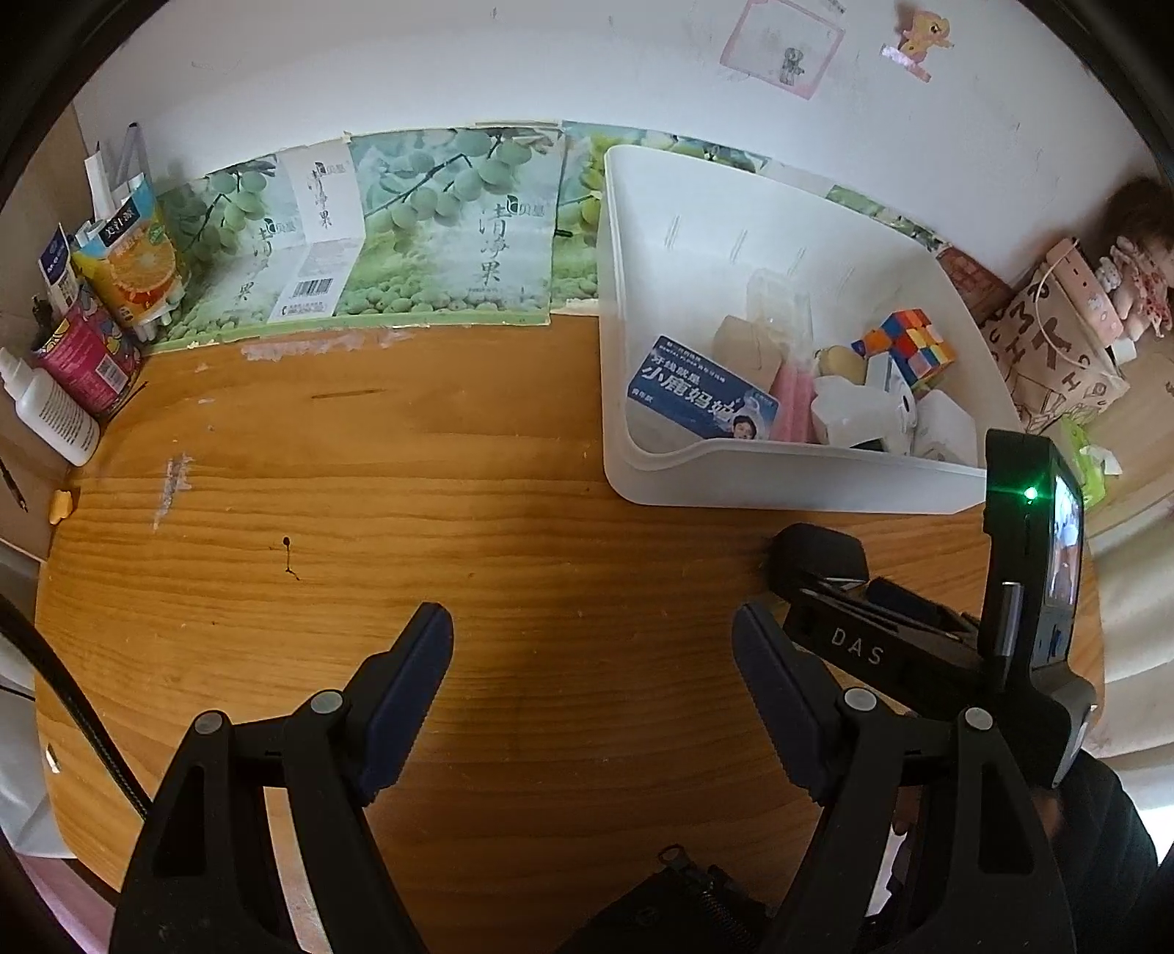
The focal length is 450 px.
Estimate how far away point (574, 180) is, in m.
0.276
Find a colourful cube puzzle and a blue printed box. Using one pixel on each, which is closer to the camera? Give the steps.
Colourful cube puzzle: pixel (919, 352), depth ~ 26.4 cm
Blue printed box: pixel (682, 385), depth ~ 23.1 cm
Comparison: 23.1 < 26.4
Closer to the camera: blue printed box
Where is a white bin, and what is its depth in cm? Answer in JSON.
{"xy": [687, 230], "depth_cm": 31.4}
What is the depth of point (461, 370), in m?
0.258
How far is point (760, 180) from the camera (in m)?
0.264
